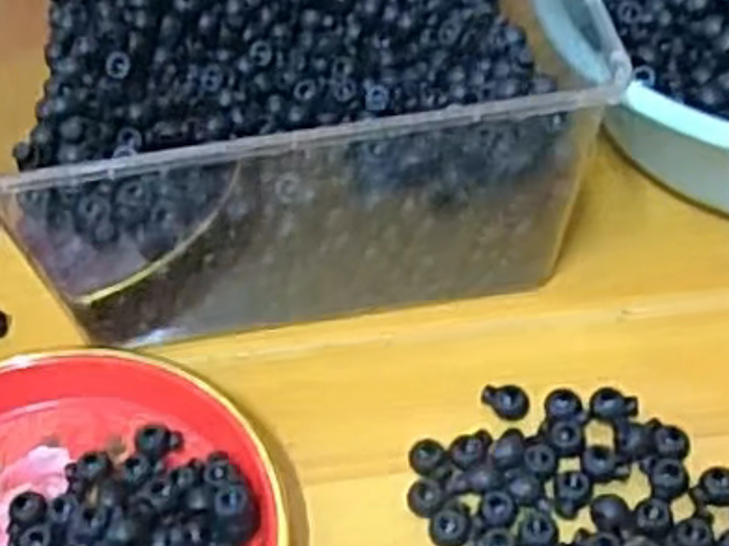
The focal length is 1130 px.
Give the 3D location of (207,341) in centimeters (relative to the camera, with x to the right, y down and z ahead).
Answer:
(-8.2, 3.6, 58.5)

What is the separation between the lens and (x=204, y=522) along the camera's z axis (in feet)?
1.62

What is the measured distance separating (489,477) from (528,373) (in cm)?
6.3

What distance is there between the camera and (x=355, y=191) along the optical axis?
51.4cm

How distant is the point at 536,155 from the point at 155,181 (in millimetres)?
178

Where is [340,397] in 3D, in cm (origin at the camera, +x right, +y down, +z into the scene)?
(-1.2, 6.1, 55.0)

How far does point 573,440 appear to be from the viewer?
0.52 m

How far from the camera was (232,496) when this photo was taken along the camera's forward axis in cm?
49.6

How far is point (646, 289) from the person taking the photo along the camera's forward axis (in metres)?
0.59

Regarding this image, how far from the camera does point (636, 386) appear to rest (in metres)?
0.54

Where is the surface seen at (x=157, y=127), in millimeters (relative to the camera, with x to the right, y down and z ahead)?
(-113, -79, 609)

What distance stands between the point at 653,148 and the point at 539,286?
112 mm

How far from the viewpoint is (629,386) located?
0.54 m

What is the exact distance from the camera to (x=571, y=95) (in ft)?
1.55

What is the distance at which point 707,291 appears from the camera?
579mm
